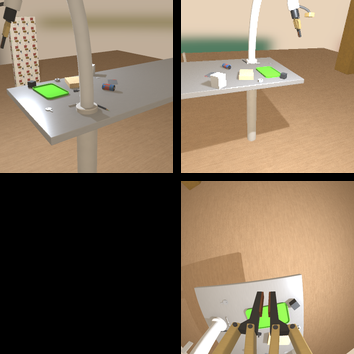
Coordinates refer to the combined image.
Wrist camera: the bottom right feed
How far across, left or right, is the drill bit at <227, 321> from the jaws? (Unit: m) It comes to 0.221 meters to the left.
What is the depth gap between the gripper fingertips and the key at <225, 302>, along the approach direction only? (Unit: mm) 162 millimeters or so.
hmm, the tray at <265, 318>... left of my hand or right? Going by the photo, left.
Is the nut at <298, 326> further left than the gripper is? no
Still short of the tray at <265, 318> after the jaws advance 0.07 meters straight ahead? yes
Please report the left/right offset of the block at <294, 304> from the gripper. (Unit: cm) Estimate: 9.9 centimeters to the right.
